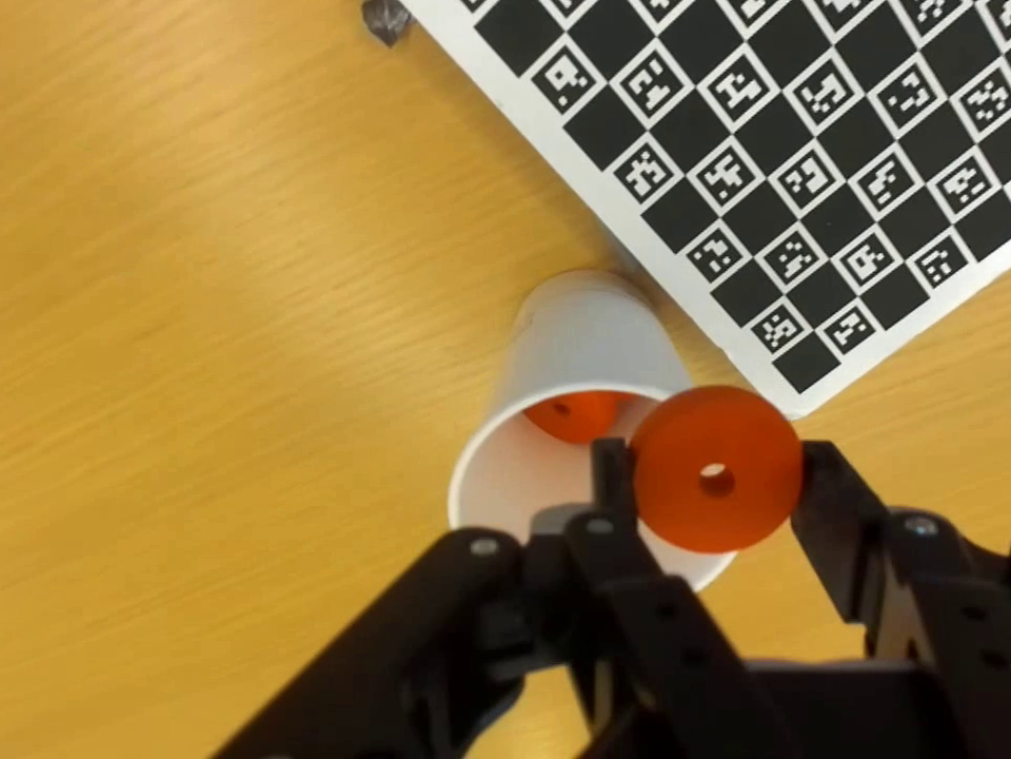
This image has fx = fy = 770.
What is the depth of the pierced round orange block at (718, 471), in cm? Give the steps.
True size ≈ 3.6 cm
Edges: (711, 385), (725, 551)
Apparent size = √((725 - 711)² + (551 - 385)²) = 167 px
Depth = focal length × true size / apparent size = 770 × 3.6 / 167 = 16.6 cm
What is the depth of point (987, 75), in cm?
25.2
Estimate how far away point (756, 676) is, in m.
0.094
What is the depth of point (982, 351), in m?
0.322
